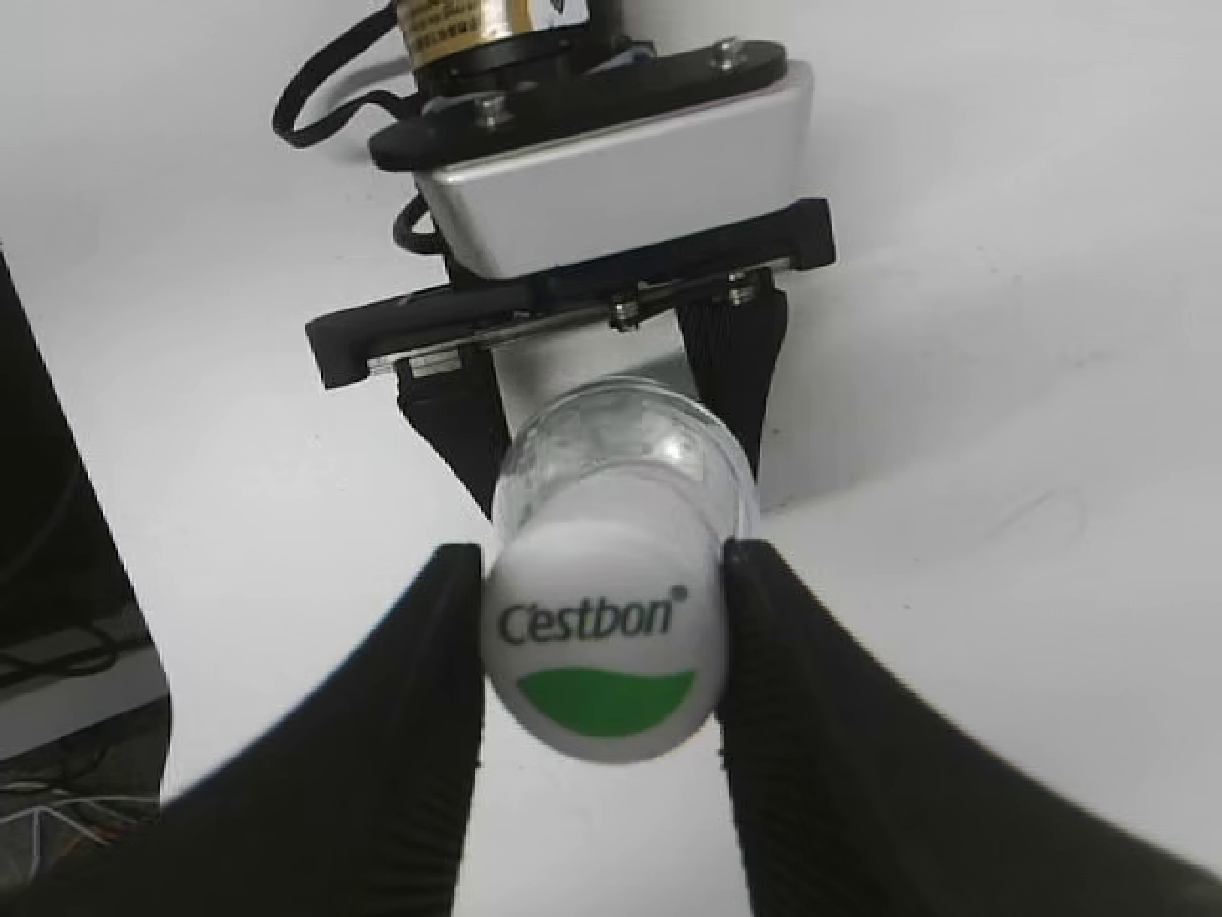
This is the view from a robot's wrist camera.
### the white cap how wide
0.028 meters

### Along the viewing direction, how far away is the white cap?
0.107 meters

